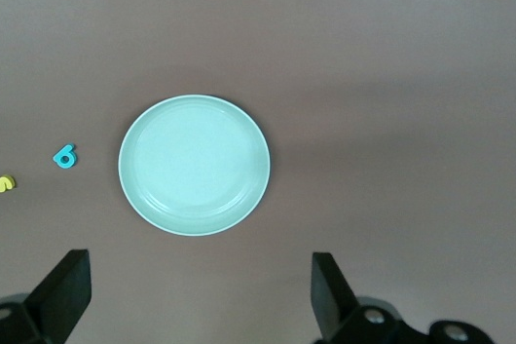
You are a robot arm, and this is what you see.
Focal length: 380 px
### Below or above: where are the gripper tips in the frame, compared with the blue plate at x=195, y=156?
Below.

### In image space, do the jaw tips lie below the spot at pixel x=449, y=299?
Nope.

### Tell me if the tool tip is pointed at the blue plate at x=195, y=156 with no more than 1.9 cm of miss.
Nope.

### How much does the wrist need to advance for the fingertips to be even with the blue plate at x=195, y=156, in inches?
13.7

